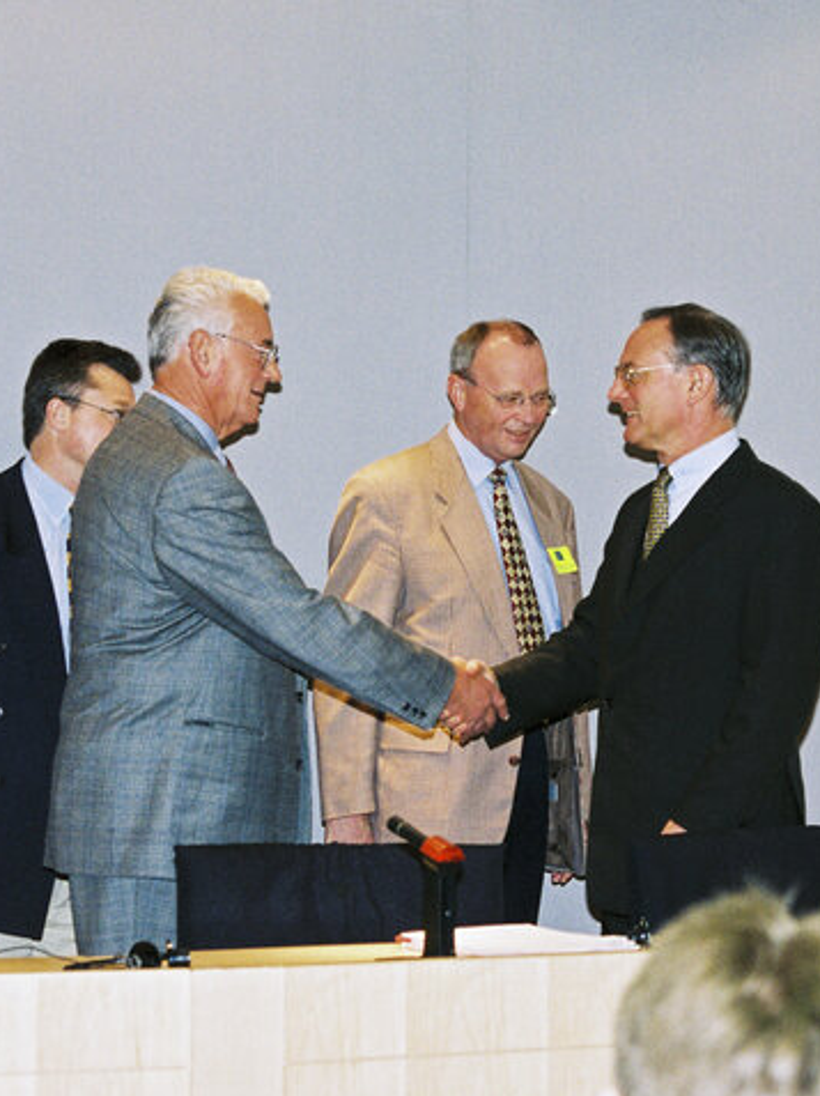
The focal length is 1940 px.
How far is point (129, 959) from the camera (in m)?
2.484
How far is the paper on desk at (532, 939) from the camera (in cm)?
269.3
